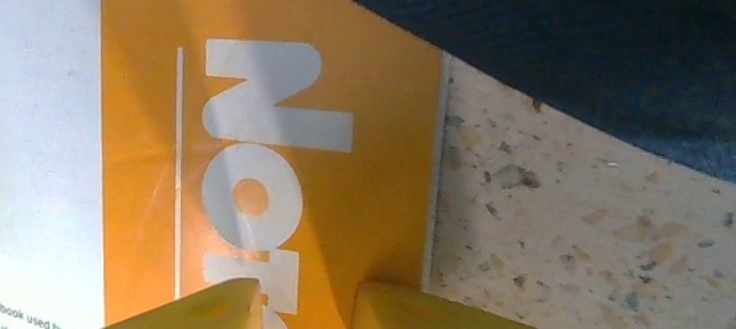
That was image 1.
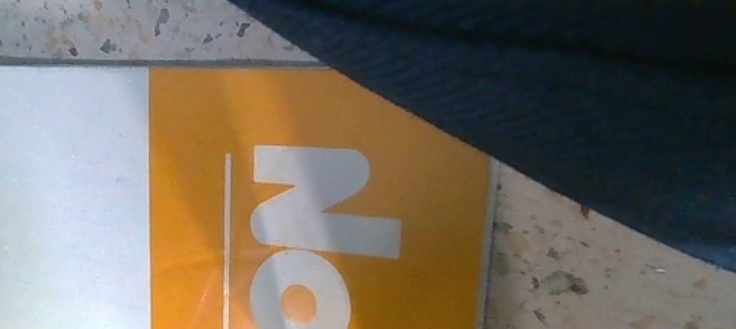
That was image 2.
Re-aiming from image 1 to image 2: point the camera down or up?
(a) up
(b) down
a
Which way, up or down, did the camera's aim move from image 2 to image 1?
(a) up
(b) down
b
